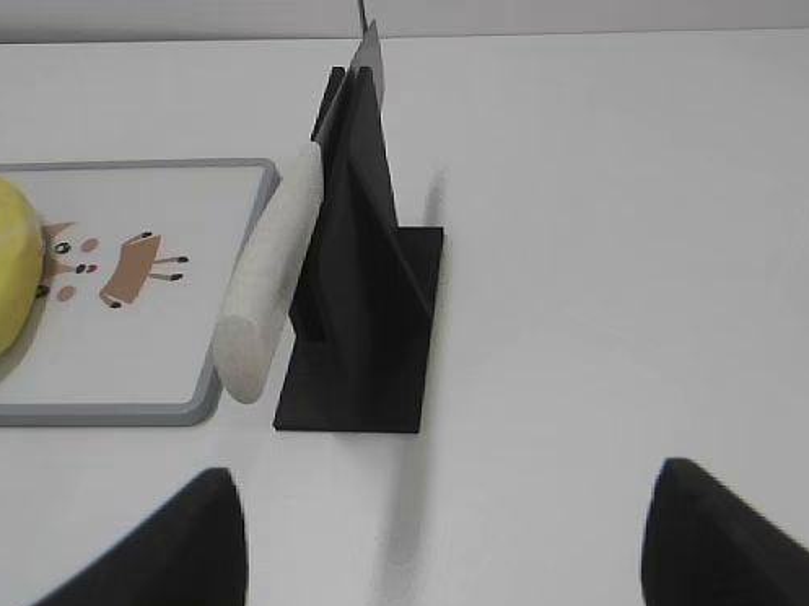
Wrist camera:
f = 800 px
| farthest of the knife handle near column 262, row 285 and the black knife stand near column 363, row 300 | The black knife stand. |
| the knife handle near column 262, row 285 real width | 2 cm. |
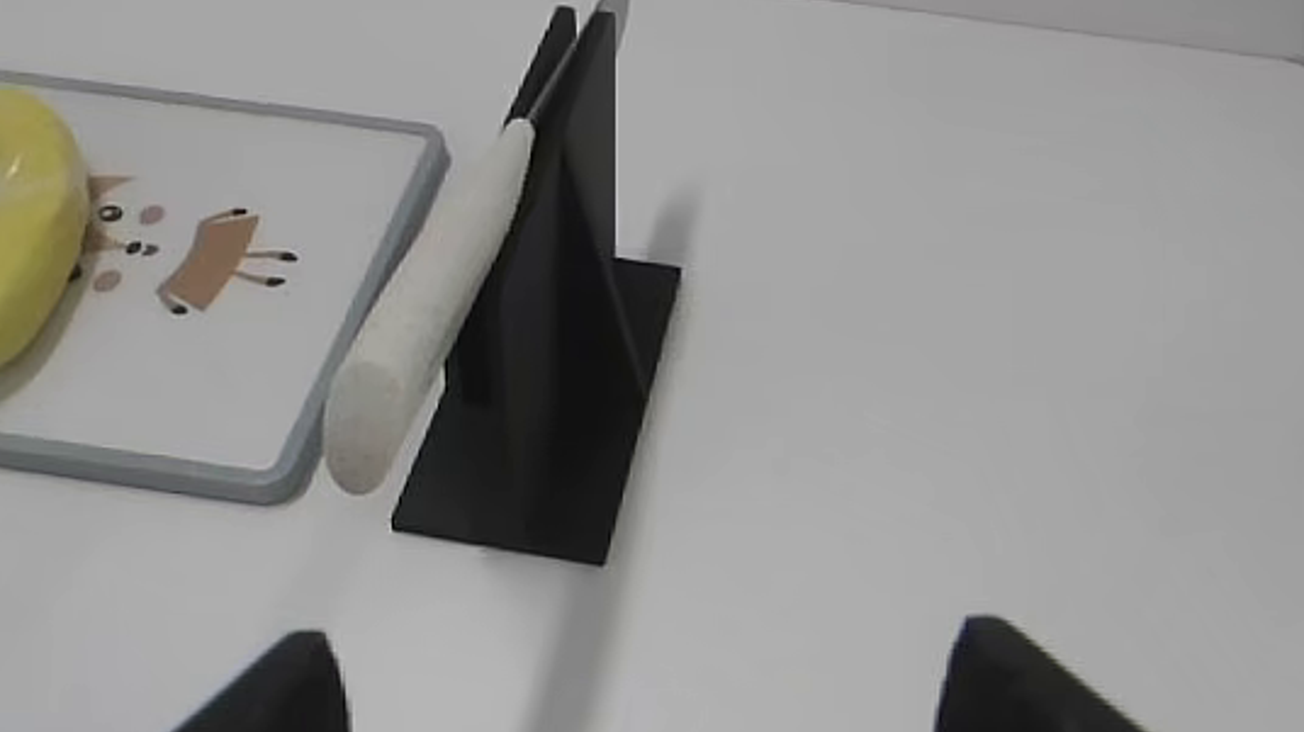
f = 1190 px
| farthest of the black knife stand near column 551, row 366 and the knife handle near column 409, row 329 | The black knife stand. |
